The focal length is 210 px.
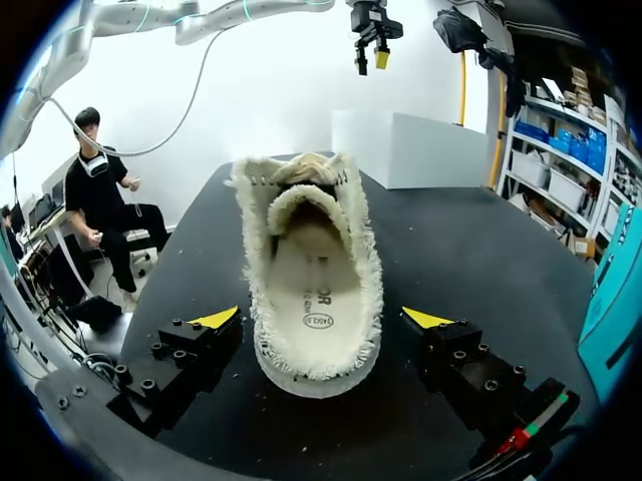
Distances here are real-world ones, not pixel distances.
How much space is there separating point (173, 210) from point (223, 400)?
5.913 feet

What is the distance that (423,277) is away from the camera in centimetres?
18.1

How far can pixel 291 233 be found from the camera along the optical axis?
17.6 cm

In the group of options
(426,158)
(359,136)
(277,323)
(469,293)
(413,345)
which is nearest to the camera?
(413,345)

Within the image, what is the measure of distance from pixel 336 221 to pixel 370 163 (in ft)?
1.044

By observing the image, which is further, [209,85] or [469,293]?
[209,85]

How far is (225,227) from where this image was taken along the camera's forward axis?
0.851 ft

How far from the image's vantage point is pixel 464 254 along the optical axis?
8.18 inches

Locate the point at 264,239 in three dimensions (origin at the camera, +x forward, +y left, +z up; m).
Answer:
(0.136, 0.038, -0.001)

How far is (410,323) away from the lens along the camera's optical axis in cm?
8.7

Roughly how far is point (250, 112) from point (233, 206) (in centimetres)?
118.8

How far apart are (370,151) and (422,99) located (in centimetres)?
141.0

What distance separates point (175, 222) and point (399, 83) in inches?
82.71

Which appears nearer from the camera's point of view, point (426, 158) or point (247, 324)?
point (247, 324)

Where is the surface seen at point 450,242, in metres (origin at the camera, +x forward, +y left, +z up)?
(0.229, -0.159, -0.005)

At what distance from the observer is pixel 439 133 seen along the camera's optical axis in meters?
0.324

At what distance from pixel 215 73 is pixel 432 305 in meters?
1.573

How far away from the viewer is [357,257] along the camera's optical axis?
0.386 ft

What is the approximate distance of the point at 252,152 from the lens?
132.6 centimetres

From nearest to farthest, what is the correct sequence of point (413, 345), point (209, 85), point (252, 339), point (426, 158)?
1. point (413, 345)
2. point (252, 339)
3. point (426, 158)
4. point (209, 85)

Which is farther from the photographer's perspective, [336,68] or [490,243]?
[336,68]

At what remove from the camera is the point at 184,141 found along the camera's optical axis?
114.5cm

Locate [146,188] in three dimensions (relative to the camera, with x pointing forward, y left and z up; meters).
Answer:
(1.243, 1.413, 0.399)
